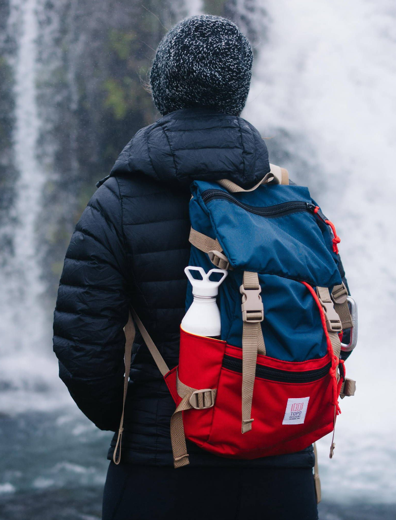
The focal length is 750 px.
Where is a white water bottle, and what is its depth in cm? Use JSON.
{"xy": [204, 304], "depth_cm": 122.2}
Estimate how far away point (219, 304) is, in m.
1.25
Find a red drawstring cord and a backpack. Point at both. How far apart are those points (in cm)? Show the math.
Red drawstring cord: at (331, 352), depth ≈ 125.7 cm
Backpack: at (259, 325), depth ≈ 119.3 cm
Offset across the image ≈ 13.6 cm
Depth offset = 125.7 - 119.3 = 6.4 cm
Total distance = sqrt(offset across the image^2 + depth offset^2) = sqrt(13.6^2 + 6.4^2) = 15.0 cm
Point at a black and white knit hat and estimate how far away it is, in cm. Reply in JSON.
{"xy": [202, 66], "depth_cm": 132.4}
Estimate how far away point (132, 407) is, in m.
1.36
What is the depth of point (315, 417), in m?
1.28
